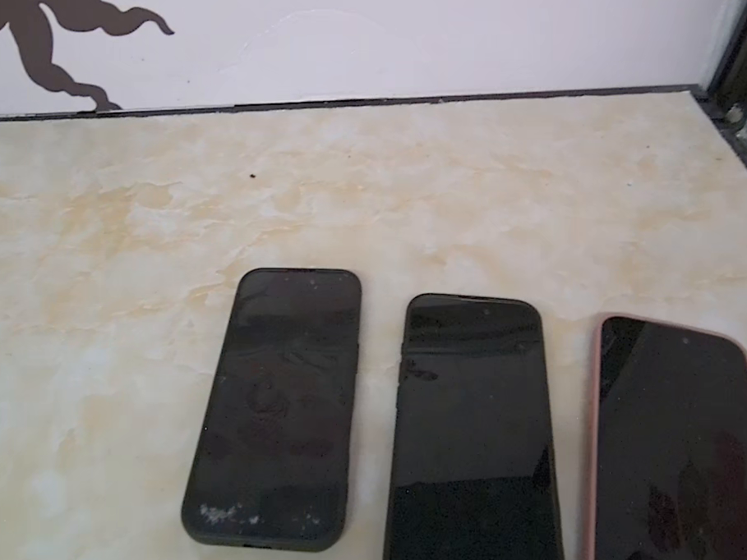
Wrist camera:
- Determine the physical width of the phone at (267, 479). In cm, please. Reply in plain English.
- The phone at (267, 479) is approximately 7.4 centimetres in width.
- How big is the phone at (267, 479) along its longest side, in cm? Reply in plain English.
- Taking its longest dimension, the phone at (267, 479) measures about 14.8 centimetres.
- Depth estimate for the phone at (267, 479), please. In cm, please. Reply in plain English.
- In camera coordinates, the phone at (267, 479) has a depth of 25.7 centimetres.
